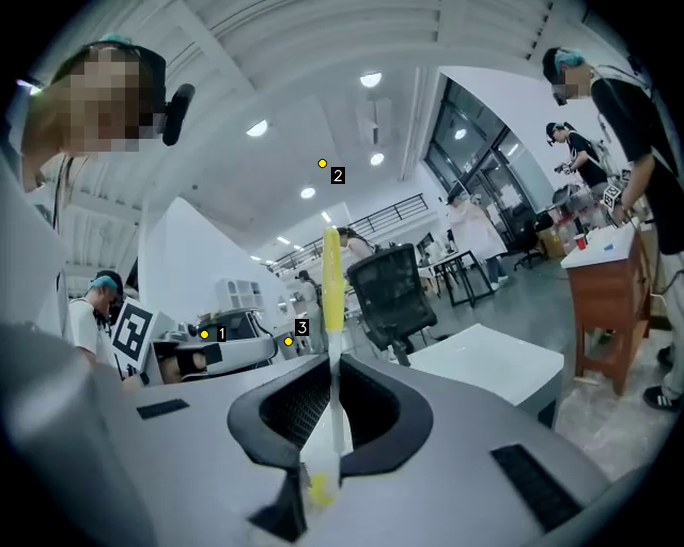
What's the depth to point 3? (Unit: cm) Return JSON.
{"value_cm": 321}
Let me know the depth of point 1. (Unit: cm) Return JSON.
{"value_cm": 110}
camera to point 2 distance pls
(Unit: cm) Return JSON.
{"value_cm": 498}
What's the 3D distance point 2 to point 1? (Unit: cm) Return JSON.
{"value_cm": 587}
